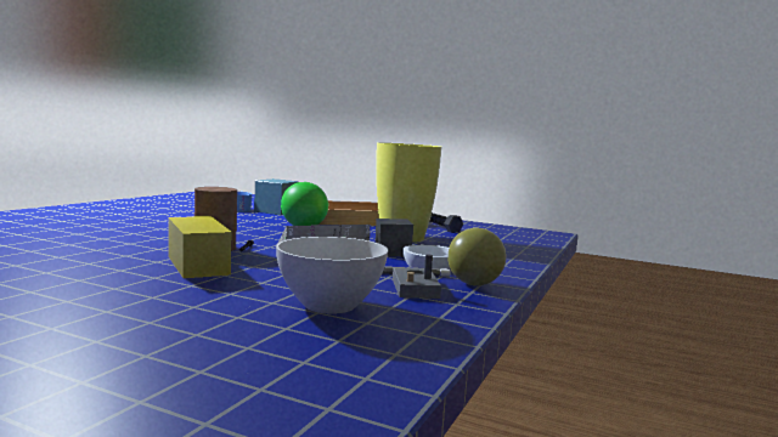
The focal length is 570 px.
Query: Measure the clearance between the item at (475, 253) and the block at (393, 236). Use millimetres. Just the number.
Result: 94
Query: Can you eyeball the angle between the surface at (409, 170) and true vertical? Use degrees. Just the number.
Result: 3
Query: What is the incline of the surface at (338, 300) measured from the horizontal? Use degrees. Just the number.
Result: 54
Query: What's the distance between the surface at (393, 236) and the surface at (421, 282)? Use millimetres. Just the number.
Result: 153
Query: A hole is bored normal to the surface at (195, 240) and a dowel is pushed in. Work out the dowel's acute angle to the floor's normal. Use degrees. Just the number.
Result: 90
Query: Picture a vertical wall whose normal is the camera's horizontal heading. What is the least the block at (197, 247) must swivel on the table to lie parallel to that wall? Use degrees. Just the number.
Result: 61
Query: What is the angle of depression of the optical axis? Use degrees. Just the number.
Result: 9
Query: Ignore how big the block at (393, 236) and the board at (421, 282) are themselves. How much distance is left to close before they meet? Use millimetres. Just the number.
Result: 100
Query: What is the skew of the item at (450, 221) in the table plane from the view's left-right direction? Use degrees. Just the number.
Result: 60
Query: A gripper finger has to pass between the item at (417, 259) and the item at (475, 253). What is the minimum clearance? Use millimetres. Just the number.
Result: 26
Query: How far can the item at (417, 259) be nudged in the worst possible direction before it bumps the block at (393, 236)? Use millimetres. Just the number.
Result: 8
